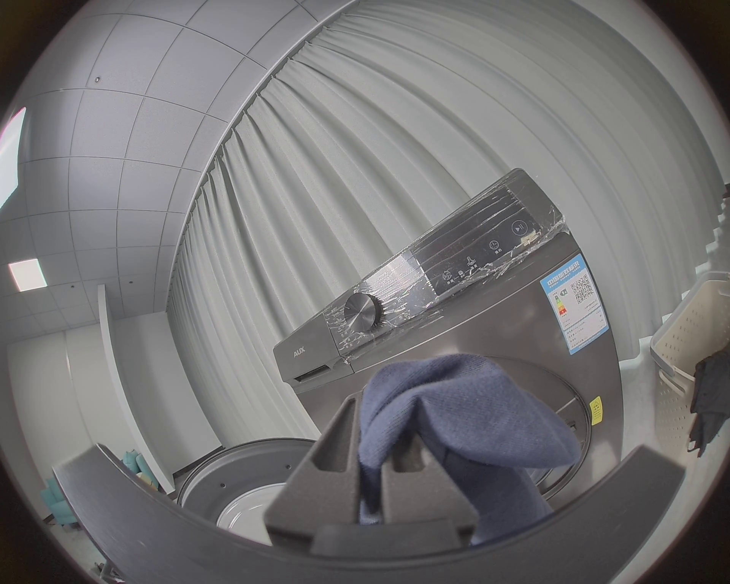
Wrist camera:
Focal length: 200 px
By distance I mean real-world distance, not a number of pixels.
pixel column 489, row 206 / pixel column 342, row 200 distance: 82.3 cm
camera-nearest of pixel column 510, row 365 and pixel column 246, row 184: pixel column 510, row 365
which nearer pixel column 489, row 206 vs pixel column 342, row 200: pixel column 489, row 206
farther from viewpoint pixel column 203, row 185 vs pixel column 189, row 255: pixel column 189, row 255
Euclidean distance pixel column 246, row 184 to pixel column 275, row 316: 101.8 cm
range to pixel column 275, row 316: 117.3 cm
